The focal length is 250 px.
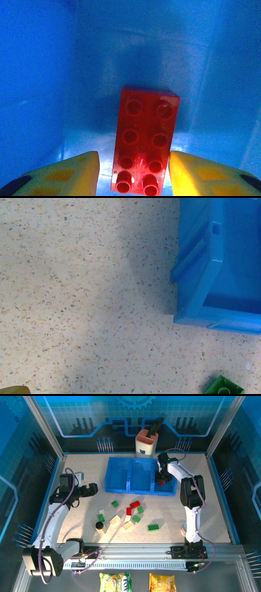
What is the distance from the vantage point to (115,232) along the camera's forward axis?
12.70 inches

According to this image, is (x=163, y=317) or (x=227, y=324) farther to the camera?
(x=163, y=317)

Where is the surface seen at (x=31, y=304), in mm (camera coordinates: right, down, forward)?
(-104, 10, 274)

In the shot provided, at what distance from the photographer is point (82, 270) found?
0.977 feet

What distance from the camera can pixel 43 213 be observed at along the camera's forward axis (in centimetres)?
31.2

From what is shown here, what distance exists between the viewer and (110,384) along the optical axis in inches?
10.35

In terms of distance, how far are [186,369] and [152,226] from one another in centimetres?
18.8

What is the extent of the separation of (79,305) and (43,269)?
0.185ft

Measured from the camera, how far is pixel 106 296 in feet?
0.963

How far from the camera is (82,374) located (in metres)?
0.261

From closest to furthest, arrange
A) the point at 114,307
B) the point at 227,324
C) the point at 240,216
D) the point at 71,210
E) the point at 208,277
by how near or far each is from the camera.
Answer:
1. the point at 208,277
2. the point at 227,324
3. the point at 114,307
4. the point at 71,210
5. the point at 240,216

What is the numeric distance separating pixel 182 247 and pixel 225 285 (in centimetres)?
9.3

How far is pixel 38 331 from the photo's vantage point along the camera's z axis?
26.7cm

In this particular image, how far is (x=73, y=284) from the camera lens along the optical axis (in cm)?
29.0

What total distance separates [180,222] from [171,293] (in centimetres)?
10.0

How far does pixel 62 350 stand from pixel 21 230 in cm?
14.5

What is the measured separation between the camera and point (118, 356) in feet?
0.898

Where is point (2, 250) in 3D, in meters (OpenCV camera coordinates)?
(-0.139, -0.049, 0.287)

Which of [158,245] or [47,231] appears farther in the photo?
[158,245]

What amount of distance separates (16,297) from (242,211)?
1.087 ft

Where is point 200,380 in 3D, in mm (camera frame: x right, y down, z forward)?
(81, 98, 282)

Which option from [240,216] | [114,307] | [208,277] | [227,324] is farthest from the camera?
[240,216]

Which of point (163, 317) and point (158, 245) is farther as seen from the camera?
point (158, 245)
